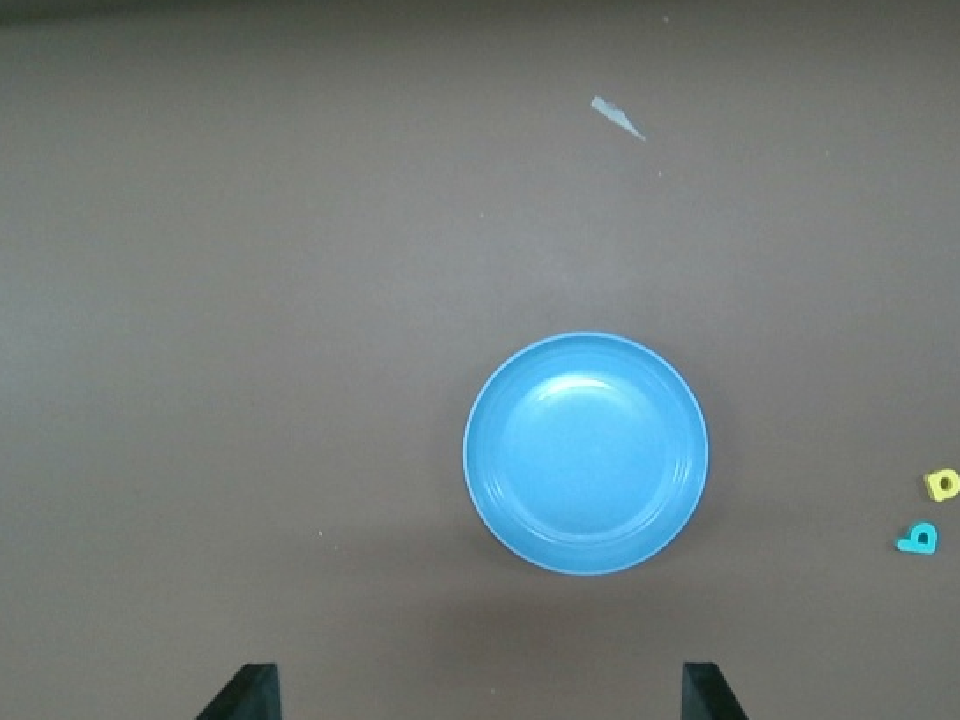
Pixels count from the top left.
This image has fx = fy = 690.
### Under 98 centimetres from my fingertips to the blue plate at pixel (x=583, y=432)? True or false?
True.

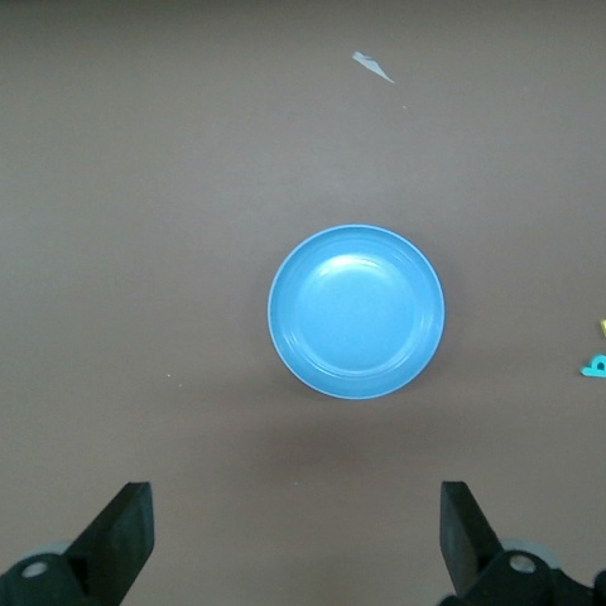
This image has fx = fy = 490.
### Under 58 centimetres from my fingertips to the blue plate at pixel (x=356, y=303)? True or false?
True.

